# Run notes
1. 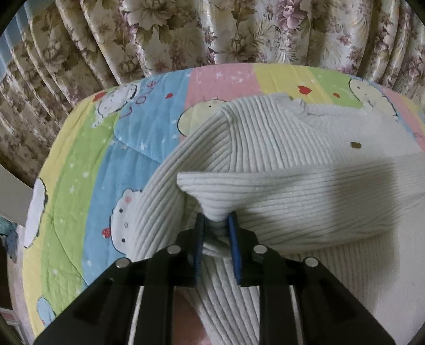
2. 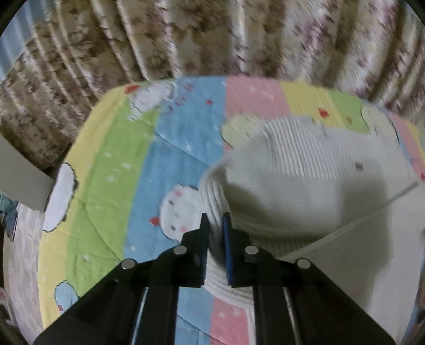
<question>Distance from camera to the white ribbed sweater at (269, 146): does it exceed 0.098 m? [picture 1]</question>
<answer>Yes.</answer>
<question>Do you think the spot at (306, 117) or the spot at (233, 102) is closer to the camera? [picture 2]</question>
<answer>spot at (306, 117)</answer>
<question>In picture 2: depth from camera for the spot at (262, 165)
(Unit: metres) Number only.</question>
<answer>0.188</answer>
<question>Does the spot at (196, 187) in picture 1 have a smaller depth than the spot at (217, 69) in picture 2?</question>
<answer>Yes.</answer>
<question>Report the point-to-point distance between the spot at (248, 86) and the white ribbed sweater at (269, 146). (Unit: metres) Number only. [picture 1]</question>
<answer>0.126</answer>
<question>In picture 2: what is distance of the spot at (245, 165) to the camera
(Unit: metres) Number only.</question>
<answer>0.180</answer>
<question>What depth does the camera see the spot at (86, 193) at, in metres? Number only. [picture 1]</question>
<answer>0.172</answer>
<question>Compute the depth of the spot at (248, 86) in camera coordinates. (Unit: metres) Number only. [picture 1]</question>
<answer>0.230</answer>
